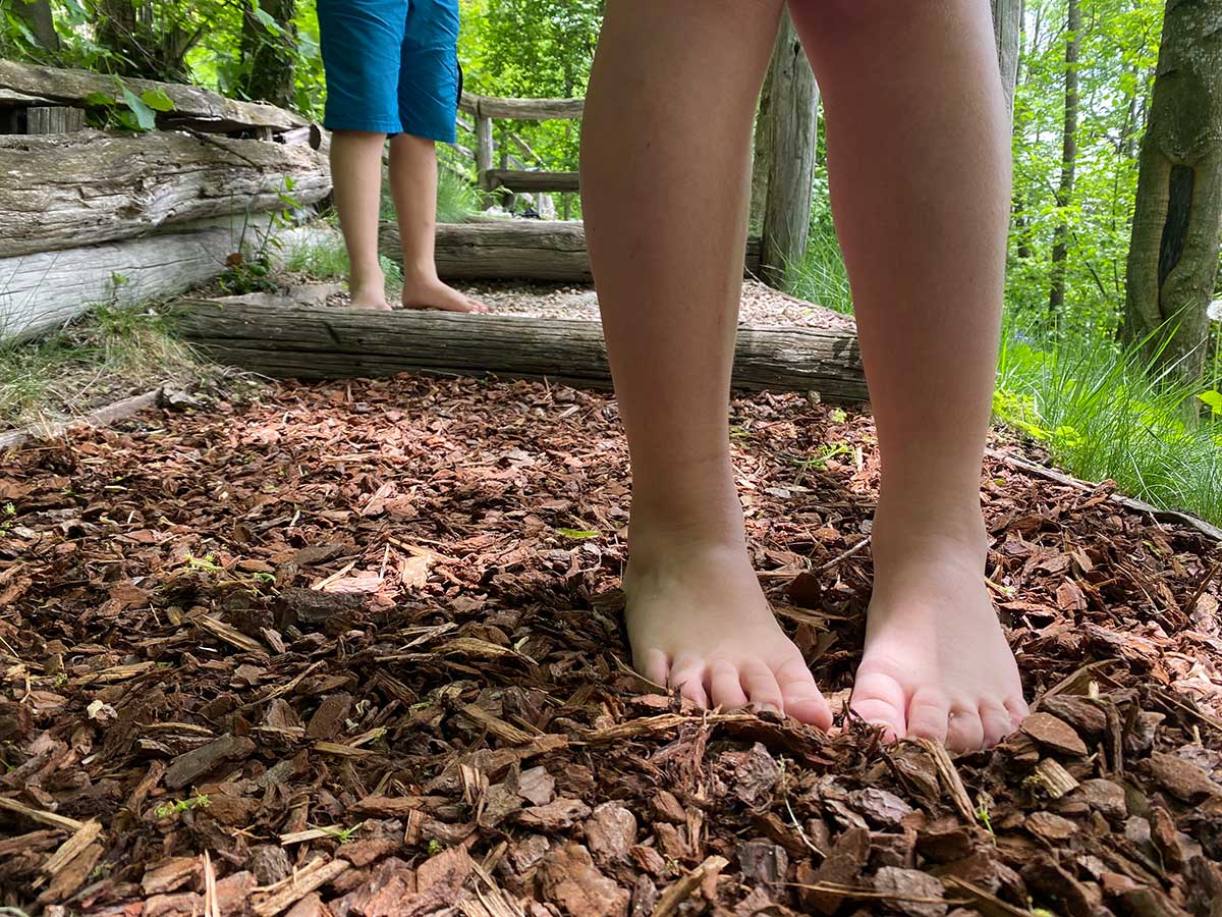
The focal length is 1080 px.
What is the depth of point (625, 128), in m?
1.097
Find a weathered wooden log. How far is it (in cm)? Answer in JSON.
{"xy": [487, 348], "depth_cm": 212.6}
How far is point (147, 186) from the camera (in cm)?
226.8
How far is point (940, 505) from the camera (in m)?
1.180
